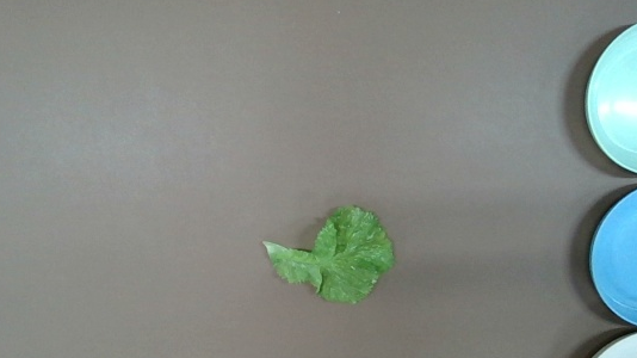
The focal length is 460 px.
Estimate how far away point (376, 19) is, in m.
0.590
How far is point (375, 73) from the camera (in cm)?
59.8
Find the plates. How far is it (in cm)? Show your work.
Position in the image: (629, 255)
Opposite edges: (622, 201), (622, 318)
Apparent size = 318 - 201 = 117 px
Real size ~ 15.8 cm
Distance from the camera = focal length * real size / apparent size = 460 * 15.8 / 117 = 62.1 cm
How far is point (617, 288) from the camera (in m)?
0.620
